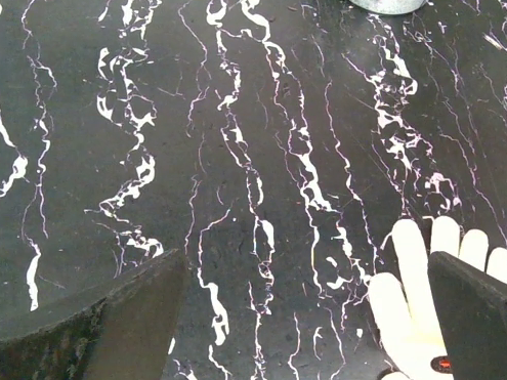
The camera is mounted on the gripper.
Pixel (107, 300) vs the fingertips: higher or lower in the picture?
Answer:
In the picture, pixel (107, 300) appears lower than the fingertips.
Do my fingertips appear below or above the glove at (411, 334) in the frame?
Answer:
In the frame, the fingertips are above the glove at (411, 334).
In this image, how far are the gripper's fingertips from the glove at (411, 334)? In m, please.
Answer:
0.243 meters from the fingertips.
